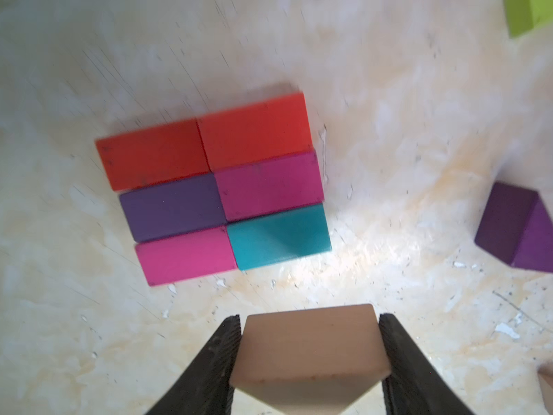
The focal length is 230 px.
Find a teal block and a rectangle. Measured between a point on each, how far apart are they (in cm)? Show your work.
Teal block: at (287, 235), depth ≈ 14.2 cm
Rectangle: at (275, 185), depth ≈ 13.5 cm
Gap in the image plane ≈ 2.9 cm
Depth gap = 14.2 - 13.5 = 0.7 cm
Distance = √(gap in the image plane² + depth gap²) = √(2.9² + 0.7²) = 3.0 cm
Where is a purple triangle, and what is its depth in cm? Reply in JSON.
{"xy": [540, 254], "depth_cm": 12.8}
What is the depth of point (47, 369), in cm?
18.5
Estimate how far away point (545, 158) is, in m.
0.145
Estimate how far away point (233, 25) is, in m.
0.129
